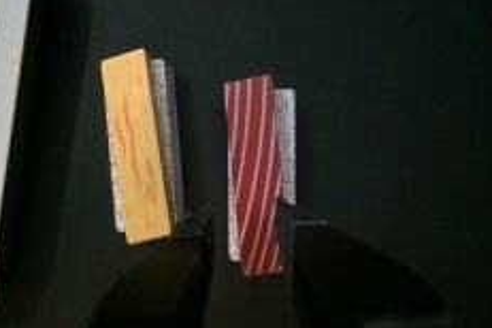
Question: The yellow-orange block located at <126, 77> — how wide is it in reality?
1. 38 mm
2. 24 mm
Answer: 2

Question: the depth at the yellow-orange block located at <126, 77>?
1. 176 mm
2. 310 mm
3. 961 mm
4. 546 mm
Answer: 1

